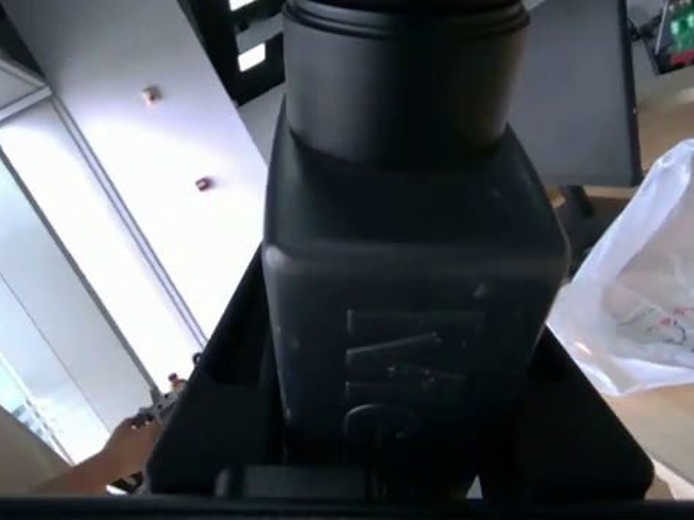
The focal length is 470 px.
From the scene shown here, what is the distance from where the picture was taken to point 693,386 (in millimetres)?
422

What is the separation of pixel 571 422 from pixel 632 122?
641 mm

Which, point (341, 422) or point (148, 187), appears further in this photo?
point (148, 187)

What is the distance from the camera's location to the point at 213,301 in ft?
11.093

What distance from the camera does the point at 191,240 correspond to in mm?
3286

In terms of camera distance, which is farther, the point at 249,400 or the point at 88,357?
the point at 88,357

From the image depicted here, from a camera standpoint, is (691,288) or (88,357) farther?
(88,357)

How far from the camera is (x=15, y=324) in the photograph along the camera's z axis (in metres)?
2.041

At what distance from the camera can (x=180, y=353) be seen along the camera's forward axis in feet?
10.988

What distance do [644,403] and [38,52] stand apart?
3.602 meters

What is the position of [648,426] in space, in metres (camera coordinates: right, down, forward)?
(0.257, 0.142, 0.407)

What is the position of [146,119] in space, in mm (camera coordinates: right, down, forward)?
(-1322, -933, 3106)

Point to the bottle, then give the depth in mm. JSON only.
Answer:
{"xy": [411, 332], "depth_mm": 60}

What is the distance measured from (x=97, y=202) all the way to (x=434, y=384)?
346.6 centimetres

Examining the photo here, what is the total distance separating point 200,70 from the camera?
3139mm

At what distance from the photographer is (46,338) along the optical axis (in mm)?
2078

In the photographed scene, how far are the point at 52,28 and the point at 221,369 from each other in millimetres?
3664

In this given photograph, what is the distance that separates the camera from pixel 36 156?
296.6 cm
